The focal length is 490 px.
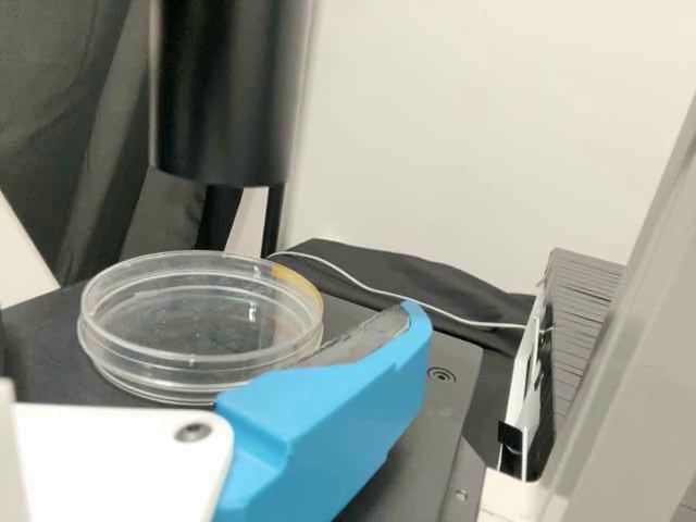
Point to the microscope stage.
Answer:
(445, 418)

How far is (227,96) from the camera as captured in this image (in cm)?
13.2

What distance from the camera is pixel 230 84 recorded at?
0.131m

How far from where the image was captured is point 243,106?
0.134 meters
